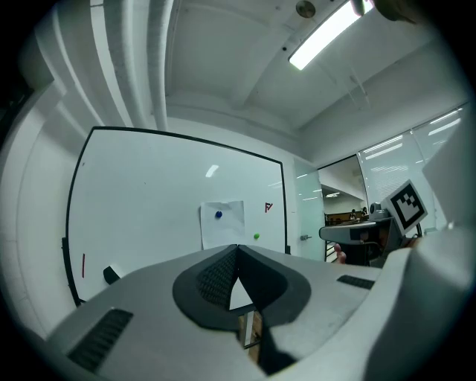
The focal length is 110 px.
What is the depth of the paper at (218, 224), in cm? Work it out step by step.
Physical size ~ 21.1 cm
Edge pixels: (200, 226), (244, 222)
Size in pixels = sqrt((244 - 200)**2 + (226 - 222)**2) = 44 px
Distance = focal length * physical size / size in pixels = 110 * 21.1 / 44 = 52.8 cm
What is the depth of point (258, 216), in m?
0.601
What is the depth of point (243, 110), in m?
1.880
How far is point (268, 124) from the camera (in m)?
2.067
